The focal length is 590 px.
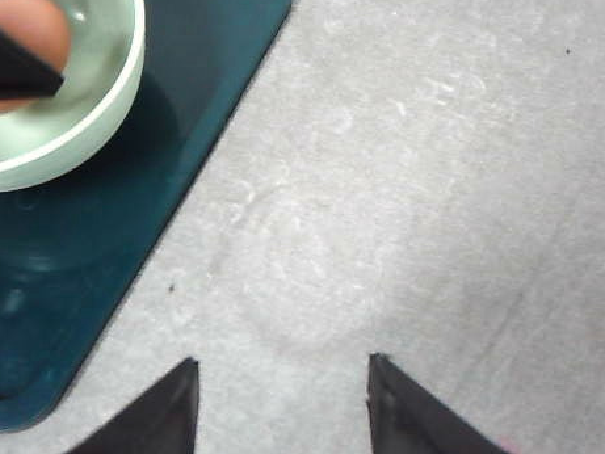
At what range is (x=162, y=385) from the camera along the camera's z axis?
0.359ft

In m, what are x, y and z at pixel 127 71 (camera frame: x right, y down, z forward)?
(-0.068, -0.061, 0.232)

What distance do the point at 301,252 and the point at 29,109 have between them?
0.484 ft

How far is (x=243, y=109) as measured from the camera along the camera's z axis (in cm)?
29.7

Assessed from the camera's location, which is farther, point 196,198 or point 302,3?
point 302,3

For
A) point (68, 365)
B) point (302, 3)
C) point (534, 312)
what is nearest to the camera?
point (68, 365)

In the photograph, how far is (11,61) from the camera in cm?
22.9

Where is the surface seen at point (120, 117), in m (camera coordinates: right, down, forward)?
(-0.076, -0.046, 0.247)

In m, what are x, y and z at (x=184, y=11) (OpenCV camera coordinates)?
(-0.062, -0.114, 0.313)

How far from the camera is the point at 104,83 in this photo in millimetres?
283

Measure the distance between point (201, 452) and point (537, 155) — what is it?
0.687 ft

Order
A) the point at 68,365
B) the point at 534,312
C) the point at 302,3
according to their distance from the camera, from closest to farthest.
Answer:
1. the point at 68,365
2. the point at 534,312
3. the point at 302,3

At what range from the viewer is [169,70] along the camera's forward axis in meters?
0.300

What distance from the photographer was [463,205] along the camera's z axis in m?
0.286

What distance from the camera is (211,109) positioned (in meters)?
0.289

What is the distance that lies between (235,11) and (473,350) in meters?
0.207

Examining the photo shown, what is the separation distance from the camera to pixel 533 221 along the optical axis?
285mm

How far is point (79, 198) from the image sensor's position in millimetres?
273

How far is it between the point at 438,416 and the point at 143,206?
20.4cm

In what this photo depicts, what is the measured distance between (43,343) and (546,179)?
0.798 feet

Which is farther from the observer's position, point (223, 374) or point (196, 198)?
point (196, 198)

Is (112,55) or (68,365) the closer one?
(68,365)

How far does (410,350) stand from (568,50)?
0.184m
